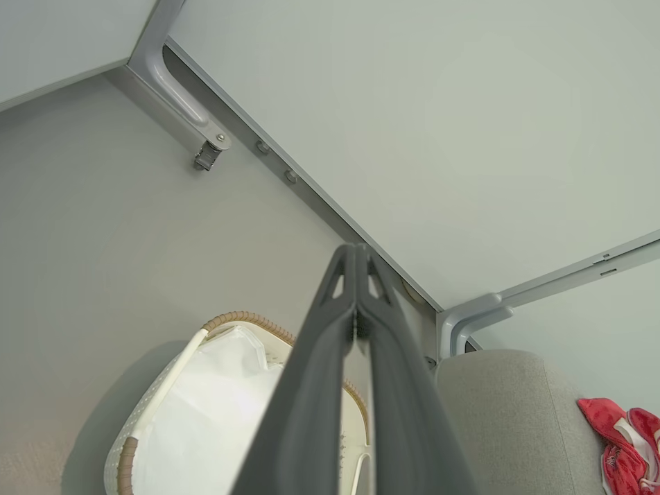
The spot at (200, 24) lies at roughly 60.9 cm from the camera.
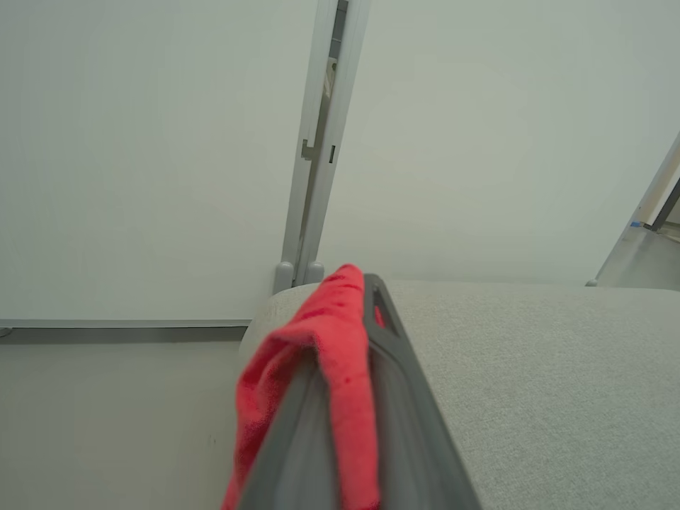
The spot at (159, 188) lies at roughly 63.5 cm from the camera.
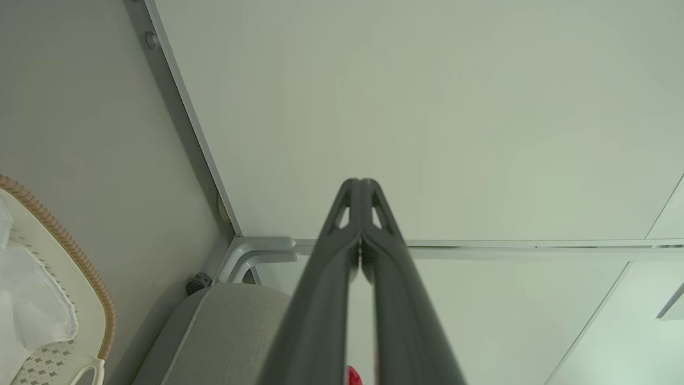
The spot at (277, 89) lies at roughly 64.7 cm from the camera.
